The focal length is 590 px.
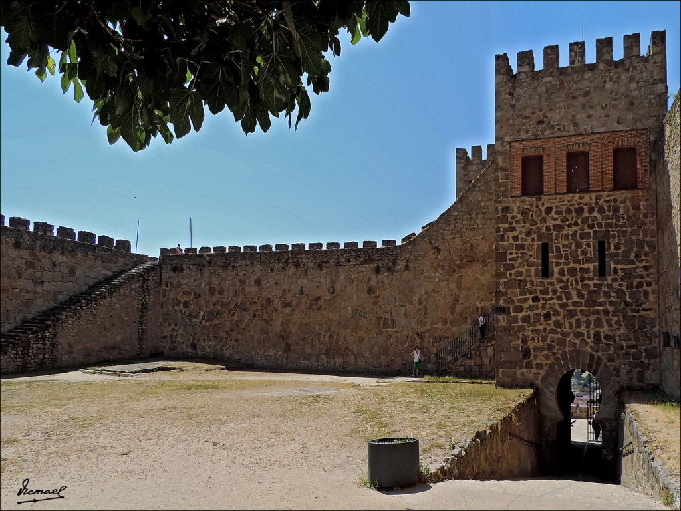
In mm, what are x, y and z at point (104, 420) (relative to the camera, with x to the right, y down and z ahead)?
(-1783, 1250, 4449)

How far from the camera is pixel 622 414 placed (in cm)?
1407

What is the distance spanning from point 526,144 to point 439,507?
1289 cm

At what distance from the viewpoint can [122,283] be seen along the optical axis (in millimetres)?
21922

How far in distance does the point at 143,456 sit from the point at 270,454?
122 inches

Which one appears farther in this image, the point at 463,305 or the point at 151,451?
the point at 463,305

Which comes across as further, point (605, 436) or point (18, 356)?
point (605, 436)

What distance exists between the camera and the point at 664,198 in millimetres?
14273

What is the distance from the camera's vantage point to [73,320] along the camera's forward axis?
555 centimetres

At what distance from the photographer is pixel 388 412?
12.5 meters

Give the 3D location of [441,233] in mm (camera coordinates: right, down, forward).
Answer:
(3946, -847, 23047)

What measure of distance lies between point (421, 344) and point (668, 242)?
11.2 meters

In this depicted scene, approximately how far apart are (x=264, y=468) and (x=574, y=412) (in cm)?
3942

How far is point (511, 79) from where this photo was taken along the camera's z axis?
679 inches

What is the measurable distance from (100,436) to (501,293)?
1396 centimetres

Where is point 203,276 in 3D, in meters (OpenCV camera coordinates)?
(-6.58, 1.01, 28.33)

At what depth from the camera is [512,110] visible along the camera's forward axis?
1714 cm

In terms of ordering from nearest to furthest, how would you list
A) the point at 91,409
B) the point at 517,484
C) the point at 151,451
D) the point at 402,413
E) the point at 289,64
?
the point at 289,64 → the point at 91,409 → the point at 151,451 → the point at 517,484 → the point at 402,413

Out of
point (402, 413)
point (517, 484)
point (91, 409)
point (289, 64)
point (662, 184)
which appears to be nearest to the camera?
point (289, 64)

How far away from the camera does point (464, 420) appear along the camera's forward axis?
11.5m

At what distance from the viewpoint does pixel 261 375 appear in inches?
870

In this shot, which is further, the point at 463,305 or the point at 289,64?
the point at 463,305

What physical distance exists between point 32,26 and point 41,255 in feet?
53.6
